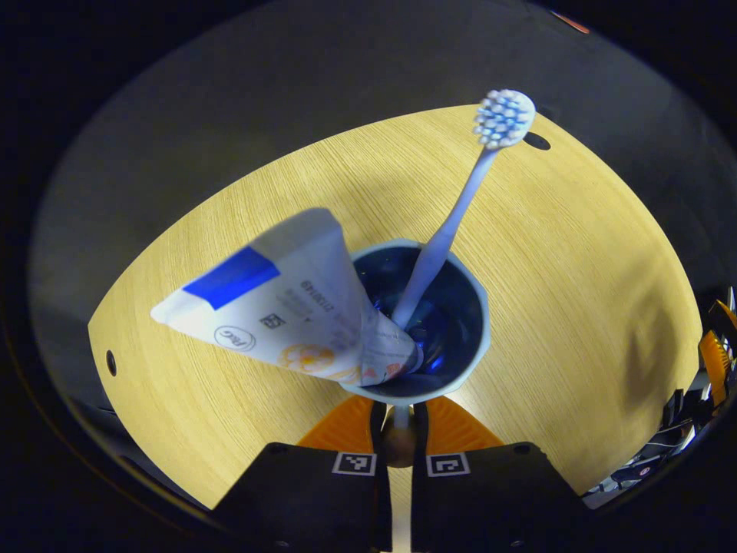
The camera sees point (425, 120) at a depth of 27.0 cm.
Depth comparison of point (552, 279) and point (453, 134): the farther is point (453, 134).
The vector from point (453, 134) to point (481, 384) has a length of 33.1 cm.
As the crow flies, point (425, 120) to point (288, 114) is 18.8 cm.
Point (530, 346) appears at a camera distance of 17.7 cm.
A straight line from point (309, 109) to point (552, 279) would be 32.0 cm long.
